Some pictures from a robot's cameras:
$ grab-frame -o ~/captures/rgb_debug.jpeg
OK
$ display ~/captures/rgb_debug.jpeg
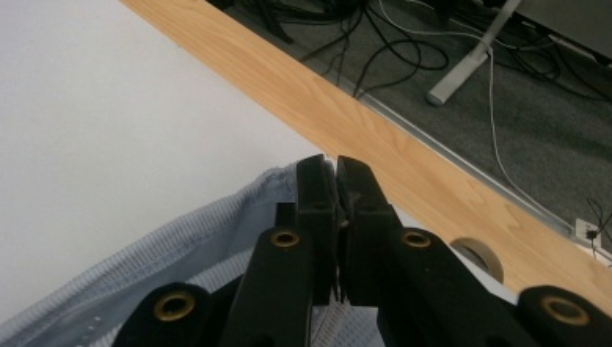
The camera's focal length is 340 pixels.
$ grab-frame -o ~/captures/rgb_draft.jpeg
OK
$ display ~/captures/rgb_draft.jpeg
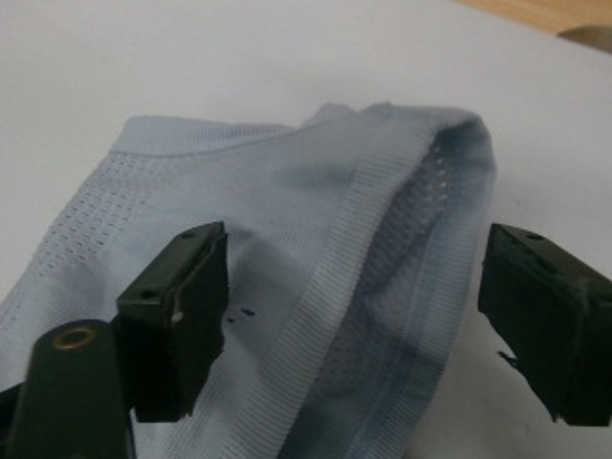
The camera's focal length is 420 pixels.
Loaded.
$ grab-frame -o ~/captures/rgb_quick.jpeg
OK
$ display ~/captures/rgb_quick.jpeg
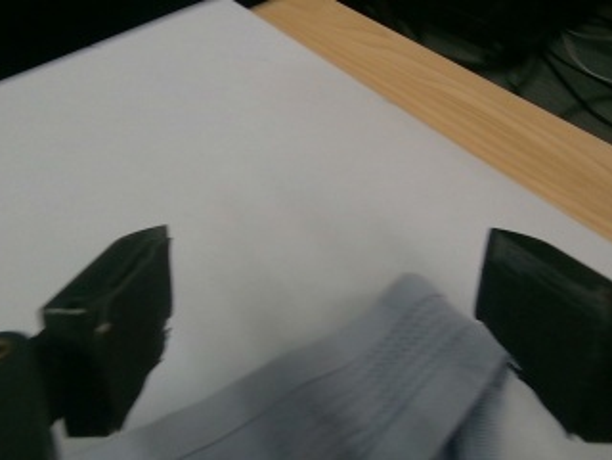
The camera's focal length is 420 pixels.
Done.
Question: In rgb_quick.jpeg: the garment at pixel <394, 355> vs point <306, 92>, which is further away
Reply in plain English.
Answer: Point <306, 92>, by depth.

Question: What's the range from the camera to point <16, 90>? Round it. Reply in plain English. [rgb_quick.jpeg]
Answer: The camera is 1 foot from point <16, 90>.

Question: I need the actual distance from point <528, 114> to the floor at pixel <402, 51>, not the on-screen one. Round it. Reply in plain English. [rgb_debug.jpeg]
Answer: They're about 2 feet apart.

